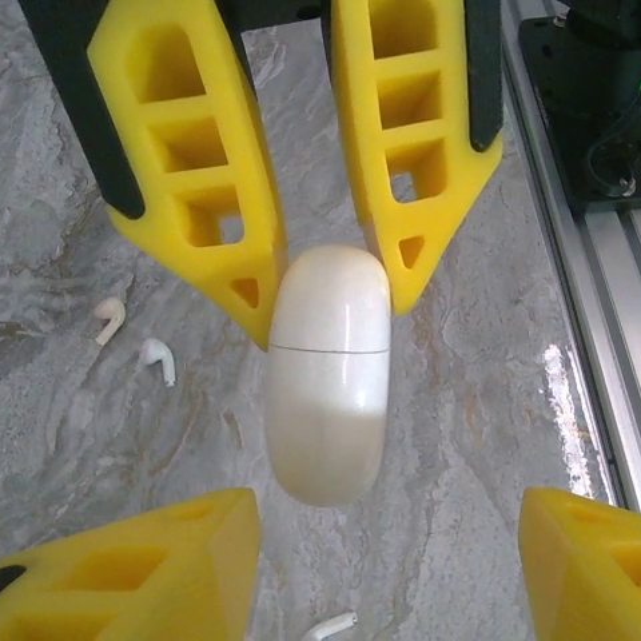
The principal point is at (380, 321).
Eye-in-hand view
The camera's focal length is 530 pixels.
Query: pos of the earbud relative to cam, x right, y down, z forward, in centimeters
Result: [-16.8, -0.2, 32.4]
